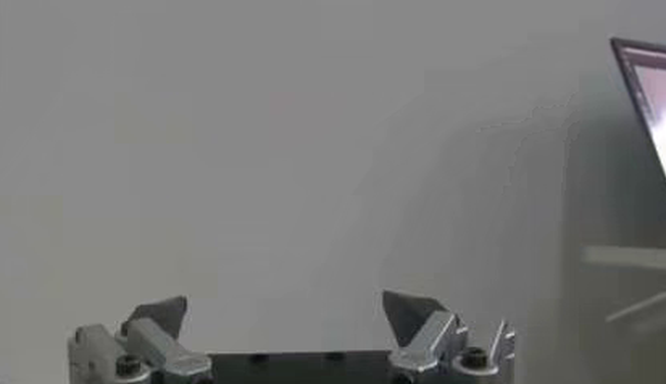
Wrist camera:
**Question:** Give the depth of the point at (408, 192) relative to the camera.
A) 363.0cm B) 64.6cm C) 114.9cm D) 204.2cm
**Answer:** B

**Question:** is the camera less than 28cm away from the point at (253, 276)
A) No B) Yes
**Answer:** A

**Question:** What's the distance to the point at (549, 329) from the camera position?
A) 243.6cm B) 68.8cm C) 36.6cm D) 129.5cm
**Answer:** B

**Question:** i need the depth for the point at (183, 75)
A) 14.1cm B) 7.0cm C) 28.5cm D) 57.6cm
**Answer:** D

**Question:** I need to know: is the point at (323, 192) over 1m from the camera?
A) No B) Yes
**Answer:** A

